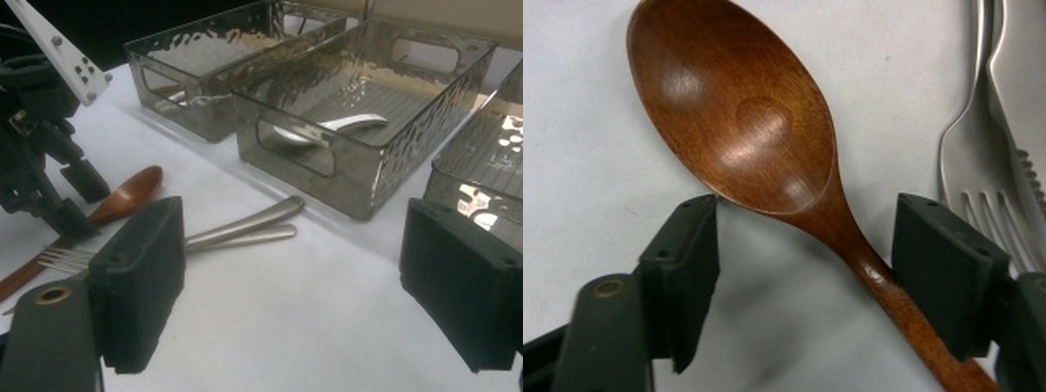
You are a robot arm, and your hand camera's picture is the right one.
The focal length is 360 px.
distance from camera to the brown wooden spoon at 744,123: 0.096 m
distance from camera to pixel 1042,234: 0.105 m
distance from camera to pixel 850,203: 0.110 m
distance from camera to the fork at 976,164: 0.111 m
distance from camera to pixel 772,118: 0.097 m
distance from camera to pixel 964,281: 0.064 m
